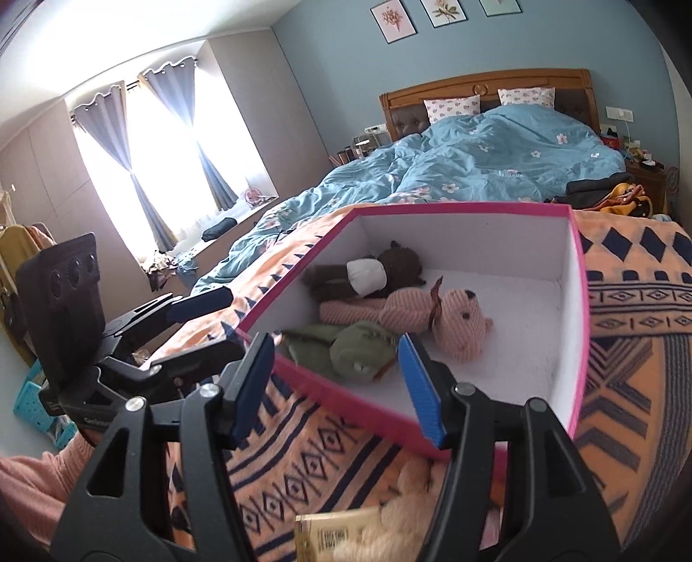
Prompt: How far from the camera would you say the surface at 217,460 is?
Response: 4.9 centimeters

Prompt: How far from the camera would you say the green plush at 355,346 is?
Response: 23.6 centimeters

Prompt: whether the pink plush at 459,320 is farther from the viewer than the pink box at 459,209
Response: no

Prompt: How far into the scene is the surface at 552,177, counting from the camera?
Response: 66.2 centimeters

